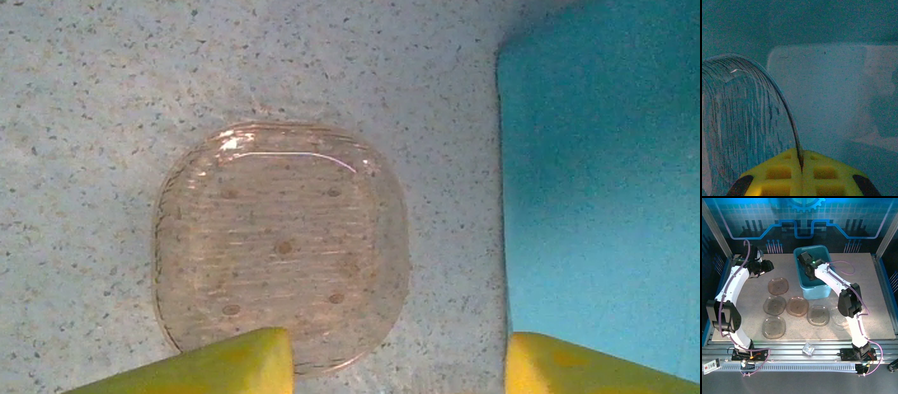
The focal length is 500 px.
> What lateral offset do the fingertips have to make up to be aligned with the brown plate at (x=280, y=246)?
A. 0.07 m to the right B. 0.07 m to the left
B
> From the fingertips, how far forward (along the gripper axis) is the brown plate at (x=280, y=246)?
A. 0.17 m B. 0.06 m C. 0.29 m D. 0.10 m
A
